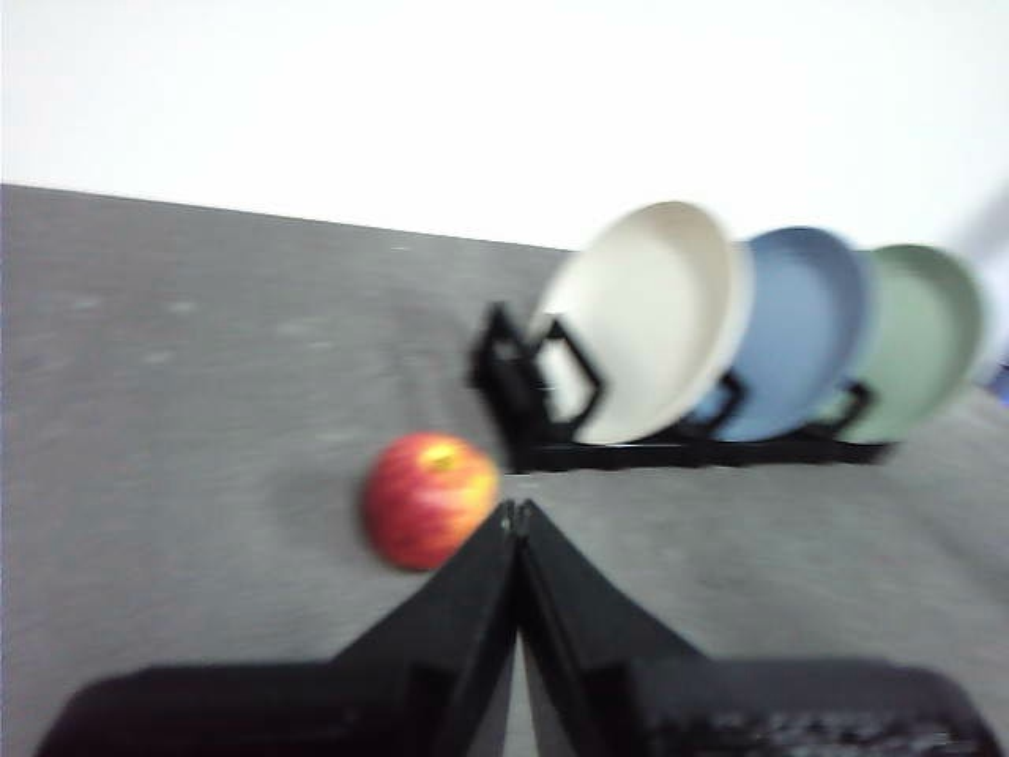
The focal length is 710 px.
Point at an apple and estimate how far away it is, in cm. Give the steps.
Pixel: (428, 500)
Opposite edges: (375, 550), (470, 443)
Apparent size = √((470 - 375)² + (550 - 443)²) = 143 px
Physical size ≈ 8.3 cm
Depth = focal length × physical size / apparent size = 710 × 8.3 / 143 = 41.2 cm
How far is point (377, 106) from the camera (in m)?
0.72
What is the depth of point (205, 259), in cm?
64.6
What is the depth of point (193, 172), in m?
0.70
